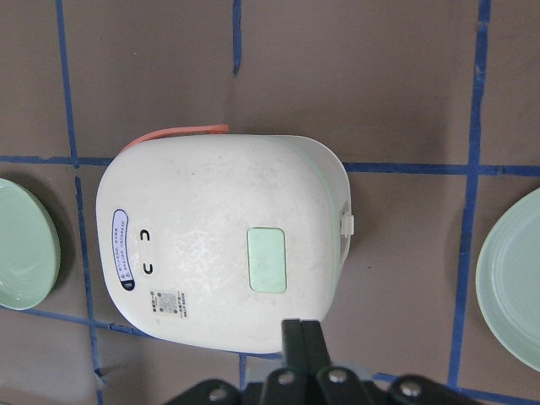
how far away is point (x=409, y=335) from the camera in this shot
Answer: 43.1 centimeters
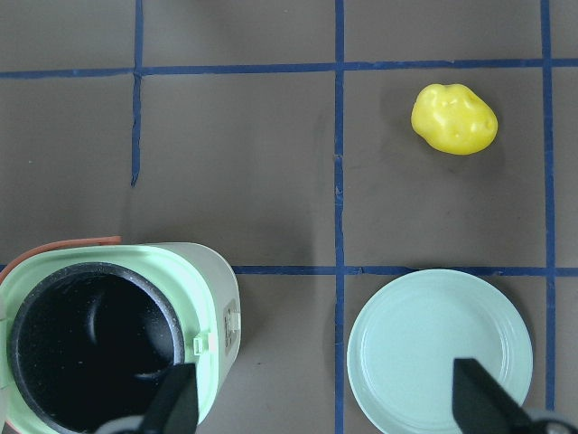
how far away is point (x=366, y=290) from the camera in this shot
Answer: 49.2 centimeters
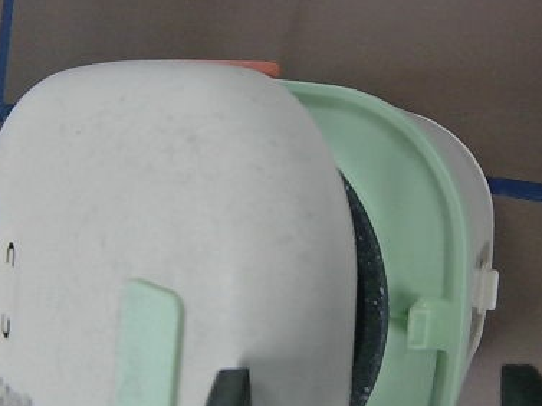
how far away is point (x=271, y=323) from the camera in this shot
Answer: 15.2 centimeters
